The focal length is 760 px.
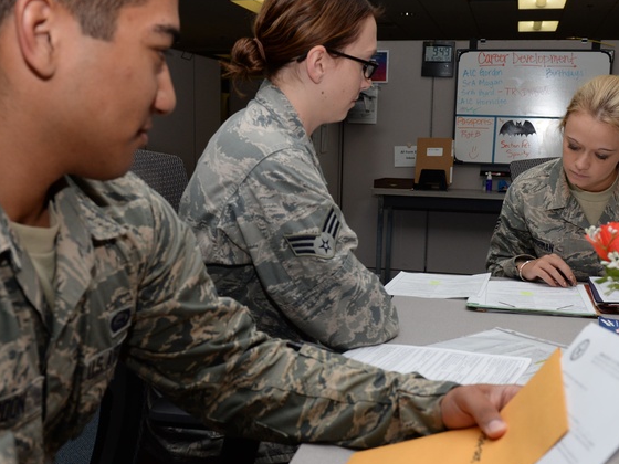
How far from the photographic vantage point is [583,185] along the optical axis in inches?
85.9

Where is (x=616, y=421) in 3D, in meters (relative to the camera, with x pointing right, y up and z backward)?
(0.22, -0.13, -0.53)

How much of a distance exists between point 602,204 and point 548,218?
0.16 metres

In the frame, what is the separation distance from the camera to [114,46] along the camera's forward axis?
0.71 m

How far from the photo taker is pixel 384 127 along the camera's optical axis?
4.54 m

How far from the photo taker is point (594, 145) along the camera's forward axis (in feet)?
6.87

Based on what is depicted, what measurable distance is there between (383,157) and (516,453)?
13.0 ft

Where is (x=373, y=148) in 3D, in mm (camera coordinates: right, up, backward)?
(378, 493, -4568)

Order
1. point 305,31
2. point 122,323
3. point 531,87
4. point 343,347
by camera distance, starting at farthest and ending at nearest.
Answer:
point 531,87, point 305,31, point 343,347, point 122,323

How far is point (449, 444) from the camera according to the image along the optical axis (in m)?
0.79

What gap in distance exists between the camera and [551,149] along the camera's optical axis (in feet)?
14.6

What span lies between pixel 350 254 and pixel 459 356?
0.29 m

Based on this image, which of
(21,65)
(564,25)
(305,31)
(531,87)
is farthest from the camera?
(564,25)

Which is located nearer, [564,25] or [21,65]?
[21,65]

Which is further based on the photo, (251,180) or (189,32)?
(189,32)

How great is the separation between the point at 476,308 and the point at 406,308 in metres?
0.15

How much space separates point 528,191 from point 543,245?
0.60 ft

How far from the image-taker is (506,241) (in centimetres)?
224

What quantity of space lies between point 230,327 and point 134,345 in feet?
0.40

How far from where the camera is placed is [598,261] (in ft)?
6.86

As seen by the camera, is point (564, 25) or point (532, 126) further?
point (564, 25)

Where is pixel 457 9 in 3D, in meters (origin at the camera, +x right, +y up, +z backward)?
(1.74, 2.62, -9.13)

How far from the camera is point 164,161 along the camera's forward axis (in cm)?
173
